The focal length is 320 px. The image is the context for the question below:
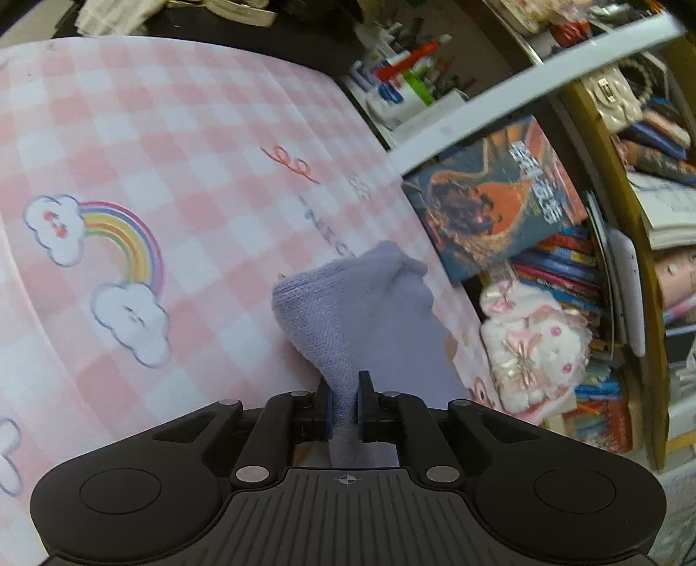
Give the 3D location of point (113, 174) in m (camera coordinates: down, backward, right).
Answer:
(-0.067, -0.131, -0.126)

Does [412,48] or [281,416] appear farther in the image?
[412,48]

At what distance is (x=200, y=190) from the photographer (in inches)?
6.92

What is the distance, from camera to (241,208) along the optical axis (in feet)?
0.647

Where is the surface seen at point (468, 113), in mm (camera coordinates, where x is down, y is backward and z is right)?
(-268, -387, 171)

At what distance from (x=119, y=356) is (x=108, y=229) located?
6.2 cm

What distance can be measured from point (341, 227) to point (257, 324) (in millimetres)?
138

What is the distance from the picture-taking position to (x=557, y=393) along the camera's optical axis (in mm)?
425

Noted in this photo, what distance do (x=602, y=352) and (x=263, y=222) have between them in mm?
677

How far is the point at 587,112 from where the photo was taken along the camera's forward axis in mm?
319

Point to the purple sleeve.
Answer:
[348, 313]

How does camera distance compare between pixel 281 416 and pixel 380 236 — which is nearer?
pixel 281 416

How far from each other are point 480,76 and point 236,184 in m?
0.631

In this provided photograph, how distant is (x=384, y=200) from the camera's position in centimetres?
38.1

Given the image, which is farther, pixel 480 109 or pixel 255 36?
pixel 480 109

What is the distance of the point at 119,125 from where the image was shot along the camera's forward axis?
138mm

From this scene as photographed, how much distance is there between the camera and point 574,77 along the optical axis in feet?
0.949

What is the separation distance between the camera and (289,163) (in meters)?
0.258
